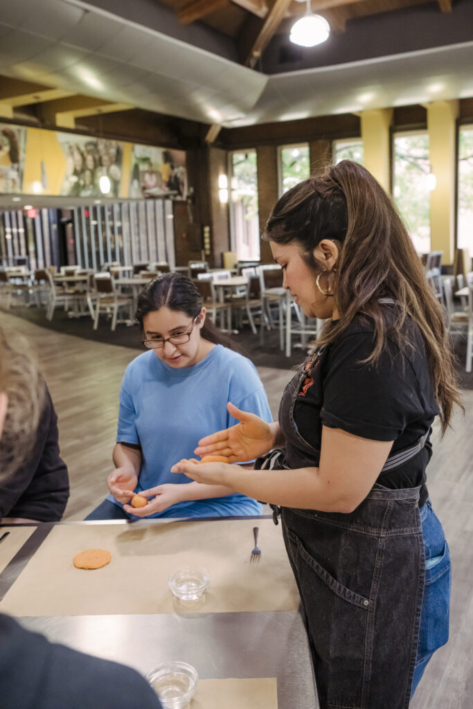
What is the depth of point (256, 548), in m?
1.29
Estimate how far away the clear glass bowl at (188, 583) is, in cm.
114.3
